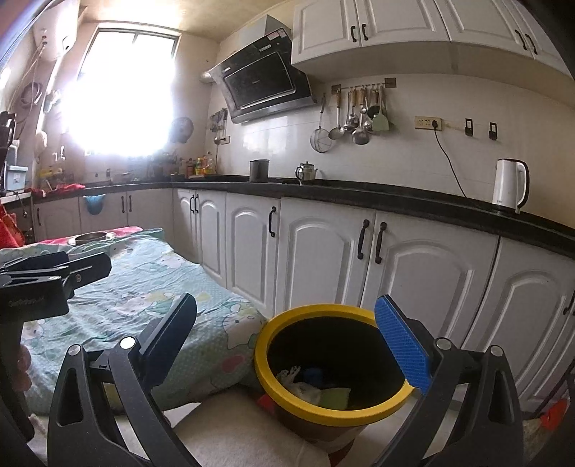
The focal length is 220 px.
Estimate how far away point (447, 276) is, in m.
0.494
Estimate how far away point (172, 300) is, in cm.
32.7
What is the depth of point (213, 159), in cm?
207.1
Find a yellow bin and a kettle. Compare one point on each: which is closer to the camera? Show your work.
Yellow bin: pixel (340, 339), depth ≈ 42.4 cm
Kettle: pixel (306, 171), depth ≈ 128.7 cm
Depths: 42.4 < 128.7
Answer: yellow bin
